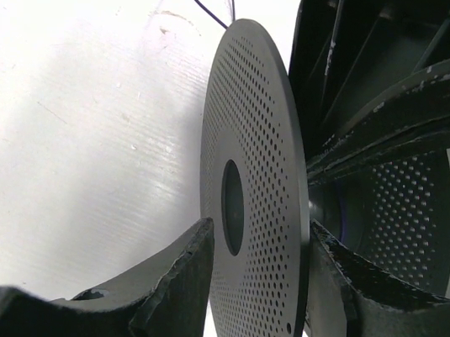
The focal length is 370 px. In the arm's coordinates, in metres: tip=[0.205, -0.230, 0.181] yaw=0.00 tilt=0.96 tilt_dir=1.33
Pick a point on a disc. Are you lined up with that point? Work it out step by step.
Disc: at (252, 178)
Where the gripper would land if lowered straight down: (260, 227)
Offset right in the picture ≈ -0.004 m
Offset up in the picture ≈ 0.020 m
Picture right, in the arm's axes = (cos(yaw), sin(yaw)) = (cos(0.00), sin(0.00)) = (1.000, 0.000)
Picture up, in the arm's axes = (-sin(yaw), cos(yaw)) = (0.000, 1.000)
Move = offset right × picture right + offset up × picture up = -0.004 × (1.000, 0.000) + 0.020 × (0.000, 1.000) = (-0.004, 0.020) m
Target = tip + move = (0.205, -0.230) + (-0.004, 0.020) = (0.201, -0.210) m
Distance to move = √((-0.004)² + 0.020²) = 0.02040 m
Lined up (within 0.02 m)? 0.02040 ≥ 0.02, so no
